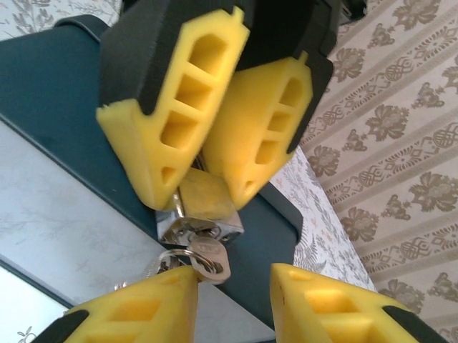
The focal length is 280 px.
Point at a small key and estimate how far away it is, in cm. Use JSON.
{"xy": [207, 246], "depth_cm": 9.4}
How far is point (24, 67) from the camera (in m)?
0.101
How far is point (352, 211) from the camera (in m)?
0.539
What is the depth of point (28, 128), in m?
0.090
